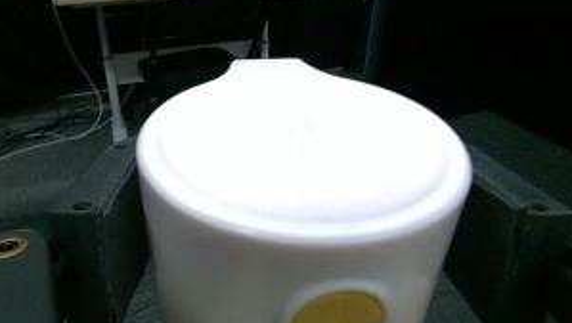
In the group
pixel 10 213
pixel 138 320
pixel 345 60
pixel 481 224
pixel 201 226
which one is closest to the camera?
pixel 201 226

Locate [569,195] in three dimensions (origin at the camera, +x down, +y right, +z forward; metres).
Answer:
(0.023, 0.188, 0.294)

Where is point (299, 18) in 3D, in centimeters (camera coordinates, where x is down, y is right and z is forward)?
(-81.1, 7.4, 232.3)

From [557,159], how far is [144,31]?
181.6cm

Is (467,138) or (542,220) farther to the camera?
(467,138)

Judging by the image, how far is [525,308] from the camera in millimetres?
77

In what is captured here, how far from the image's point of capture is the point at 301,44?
2423 millimetres

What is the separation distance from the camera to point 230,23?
1.490 m

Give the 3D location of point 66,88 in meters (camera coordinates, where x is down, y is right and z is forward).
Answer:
(-0.362, -1.095, 1.958)

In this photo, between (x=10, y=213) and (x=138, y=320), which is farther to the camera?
(x=10, y=213)

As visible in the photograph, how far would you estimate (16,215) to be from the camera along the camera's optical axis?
144.2cm

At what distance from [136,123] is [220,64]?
0.650 meters

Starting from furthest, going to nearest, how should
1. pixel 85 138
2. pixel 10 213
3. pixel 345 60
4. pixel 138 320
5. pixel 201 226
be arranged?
pixel 345 60
pixel 85 138
pixel 10 213
pixel 138 320
pixel 201 226

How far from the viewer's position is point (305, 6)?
7.556ft

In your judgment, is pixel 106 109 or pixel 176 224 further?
pixel 106 109

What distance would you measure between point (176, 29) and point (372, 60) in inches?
26.87

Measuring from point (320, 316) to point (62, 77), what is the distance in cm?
218.3

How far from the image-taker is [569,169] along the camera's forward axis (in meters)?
0.324

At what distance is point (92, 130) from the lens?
1.992 meters

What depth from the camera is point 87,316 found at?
0.233 ft

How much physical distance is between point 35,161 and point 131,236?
6.494 ft

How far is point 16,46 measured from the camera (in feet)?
5.672

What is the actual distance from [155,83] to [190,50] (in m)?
0.298
